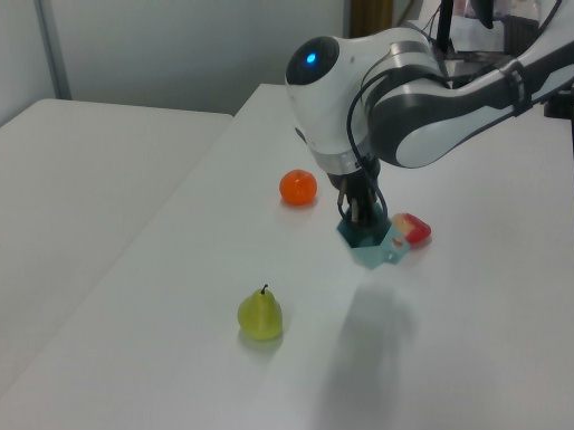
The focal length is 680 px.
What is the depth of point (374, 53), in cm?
79.4
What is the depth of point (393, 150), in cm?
77.0
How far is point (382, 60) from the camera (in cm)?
79.8
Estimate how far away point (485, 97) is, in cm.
73.7
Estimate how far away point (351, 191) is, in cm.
96.5
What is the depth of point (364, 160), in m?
0.90
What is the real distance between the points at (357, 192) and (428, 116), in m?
0.23
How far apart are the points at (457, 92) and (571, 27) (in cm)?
12.9
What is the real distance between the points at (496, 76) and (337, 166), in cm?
23.3
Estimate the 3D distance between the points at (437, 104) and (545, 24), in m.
0.14
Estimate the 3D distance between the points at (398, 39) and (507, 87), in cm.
14.3
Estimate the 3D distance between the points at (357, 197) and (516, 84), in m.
0.29
